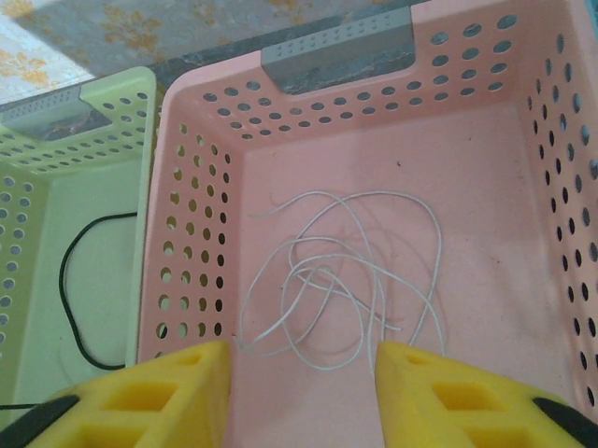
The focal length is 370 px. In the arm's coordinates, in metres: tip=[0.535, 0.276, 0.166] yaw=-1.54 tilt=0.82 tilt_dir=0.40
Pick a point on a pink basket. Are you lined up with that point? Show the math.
Pink basket: at (482, 130)
Going straight down, the gripper lands at: (388, 344)
Error right in the image ≈ 0.068 m
Error up in the image ≈ 0.127 m
Image right, in the arm's axes = (cos(yaw), sin(yaw)) = (cos(-1.54), sin(-1.54)) = (0.031, -1.000)
Image up, in the arm's axes = (-sin(yaw), cos(yaw)) = (1.000, 0.031)
Move = error right × image right + error up × image up = 0.068 × (0.031, -1.000) + 0.127 × (1.000, 0.031) = (0.129, -0.064) m
Target = tip + move = (0.535, 0.276) + (0.129, -0.064) = (0.664, 0.212) m
Length of the move = √(0.129² + (-0.064)²) = 0.144 m
Lined up (within 0.02 m)? 0.144 ≥ 0.02, so no
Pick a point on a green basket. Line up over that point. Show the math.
Green basket: at (61, 184)
Going straight down, the gripper lands at: (388, 344)
Error right in the image ≈ -0.297 m
Error up in the image ≈ 0.142 m
Image right, in the arm's axes = (cos(yaw), sin(yaw)) = (cos(-1.54), sin(-1.54)) = (0.031, -1.000)
Image up, in the arm's axes = (-sin(yaw), cos(yaw)) = (1.000, 0.031)
Move = error right × image right + error up × image up = -0.297 × (0.031, -1.000) + 0.142 × (1.000, 0.031) = (0.133, 0.301) m
Target = tip + move = (0.535, 0.276) + (0.133, 0.301) = (0.668, 0.577) m
Length of the move = √(0.133² + 0.301²) = 0.329 m
Lined up already (within 0.02 m)? 0.329 ≥ 0.02, so no
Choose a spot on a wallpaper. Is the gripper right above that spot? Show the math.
Wallpaper: at (65, 42)
Going straight down, the gripper lands at: (388, 344)
Error right in the image ≈ -0.268 m
Error up in the image ≈ 0.263 m
Image right, in the arm's axes = (cos(yaw), sin(yaw)) = (cos(-1.54), sin(-1.54)) = (0.031, -1.000)
Image up, in the arm's axes = (-sin(yaw), cos(yaw)) = (1.000, 0.031)
Move = error right × image right + error up × image up = -0.268 × (0.031, -1.000) + 0.263 × (1.000, 0.031) = (0.255, 0.276) m
Target = tip + move = (0.535, 0.276) + (0.255, 0.276) = (0.790, 0.552) m
Length of the move = √(0.255² + 0.276²) = 0.376 m
Lined up (within 0.02 m)? 0.376 ≥ 0.02, so no
